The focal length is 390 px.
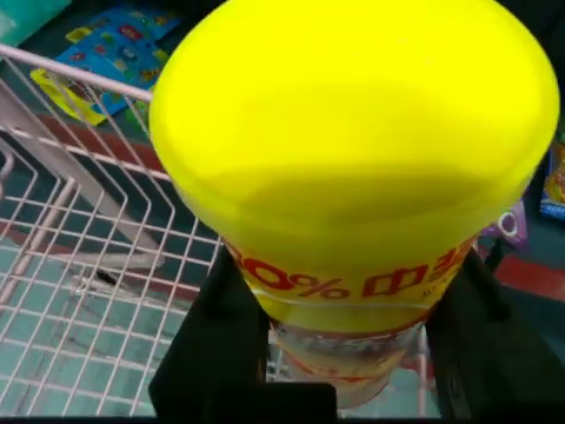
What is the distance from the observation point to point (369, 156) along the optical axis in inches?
2.07

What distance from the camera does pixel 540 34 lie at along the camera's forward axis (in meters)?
0.497

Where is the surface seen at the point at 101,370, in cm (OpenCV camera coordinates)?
(-40.1, 35.5, 88.5)

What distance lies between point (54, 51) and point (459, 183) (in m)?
0.680

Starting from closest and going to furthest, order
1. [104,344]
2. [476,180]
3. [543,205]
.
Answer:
1. [476,180]
2. [543,205]
3. [104,344]

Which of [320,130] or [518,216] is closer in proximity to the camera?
[320,130]

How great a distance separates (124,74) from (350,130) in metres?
0.575

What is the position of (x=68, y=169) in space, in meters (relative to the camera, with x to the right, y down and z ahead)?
(-0.212, -0.043, 0.403)

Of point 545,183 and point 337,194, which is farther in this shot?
point 545,183

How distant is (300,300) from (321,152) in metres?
0.029

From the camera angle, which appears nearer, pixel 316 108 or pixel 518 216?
pixel 316 108

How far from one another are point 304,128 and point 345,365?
67 millimetres

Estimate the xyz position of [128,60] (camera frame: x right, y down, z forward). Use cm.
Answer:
(-21.6, -21.5, 56.7)

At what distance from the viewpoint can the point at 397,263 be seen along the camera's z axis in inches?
2.16

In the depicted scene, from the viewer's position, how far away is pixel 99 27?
0.588m

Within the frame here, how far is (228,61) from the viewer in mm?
63

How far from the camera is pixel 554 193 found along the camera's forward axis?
44.8 cm

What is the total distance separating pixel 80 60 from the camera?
557 millimetres

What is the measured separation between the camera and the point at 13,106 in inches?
12.98

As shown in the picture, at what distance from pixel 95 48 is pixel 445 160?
2.081 ft

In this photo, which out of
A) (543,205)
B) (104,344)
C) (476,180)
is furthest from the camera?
(104,344)

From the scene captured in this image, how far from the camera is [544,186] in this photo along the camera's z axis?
0.461 metres
